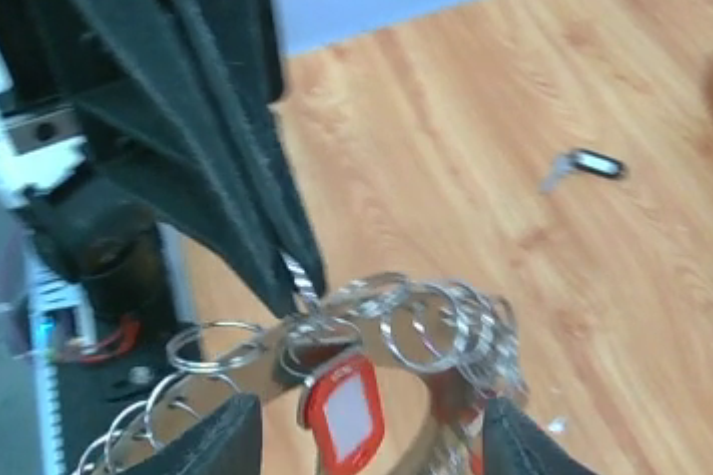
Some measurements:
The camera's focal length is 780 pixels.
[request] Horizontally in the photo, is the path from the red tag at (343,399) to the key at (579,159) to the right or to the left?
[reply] right
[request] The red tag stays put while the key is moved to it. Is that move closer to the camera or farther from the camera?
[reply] closer
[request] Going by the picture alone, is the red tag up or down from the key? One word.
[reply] down
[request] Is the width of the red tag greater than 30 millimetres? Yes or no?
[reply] no
